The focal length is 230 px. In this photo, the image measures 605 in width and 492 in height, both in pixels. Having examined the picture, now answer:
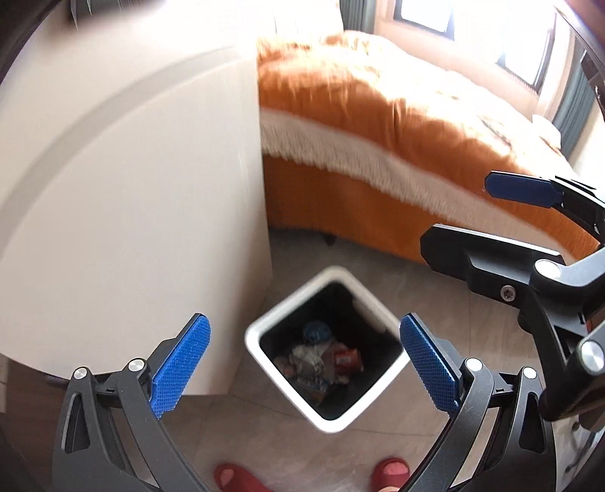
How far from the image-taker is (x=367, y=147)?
1.287 ft

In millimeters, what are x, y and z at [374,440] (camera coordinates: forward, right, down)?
(456, 196, 504)

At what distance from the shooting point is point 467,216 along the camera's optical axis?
42.2 cm

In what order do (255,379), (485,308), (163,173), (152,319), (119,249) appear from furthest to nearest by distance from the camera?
1. (485,308)
2. (255,379)
3. (152,319)
4. (163,173)
5. (119,249)

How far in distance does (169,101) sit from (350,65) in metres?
0.596

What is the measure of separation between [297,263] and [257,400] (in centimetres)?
42.7

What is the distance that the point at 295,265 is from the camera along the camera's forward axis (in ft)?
2.402

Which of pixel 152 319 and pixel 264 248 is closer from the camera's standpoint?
pixel 152 319

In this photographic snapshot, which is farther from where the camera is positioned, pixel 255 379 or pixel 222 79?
pixel 255 379

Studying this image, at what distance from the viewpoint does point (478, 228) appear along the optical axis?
42.9 centimetres

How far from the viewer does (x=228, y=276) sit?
32.2 centimetres

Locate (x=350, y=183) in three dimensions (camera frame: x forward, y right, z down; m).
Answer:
(0.473, 0.102, -0.147)

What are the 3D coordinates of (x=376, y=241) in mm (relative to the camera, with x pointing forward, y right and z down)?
(614, 201, -32)

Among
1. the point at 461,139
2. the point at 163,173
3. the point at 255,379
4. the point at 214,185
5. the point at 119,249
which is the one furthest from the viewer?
the point at 255,379

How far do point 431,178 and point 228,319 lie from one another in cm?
46.3

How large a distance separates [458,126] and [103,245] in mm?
569

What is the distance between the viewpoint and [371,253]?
77.5 centimetres

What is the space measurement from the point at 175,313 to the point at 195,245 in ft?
0.240

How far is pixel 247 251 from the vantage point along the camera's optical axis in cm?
36.7

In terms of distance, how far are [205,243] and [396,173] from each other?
36.9cm

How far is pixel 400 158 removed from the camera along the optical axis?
0.391 metres

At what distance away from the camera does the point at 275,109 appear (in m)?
0.380

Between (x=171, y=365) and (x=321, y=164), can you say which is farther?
(x=321, y=164)
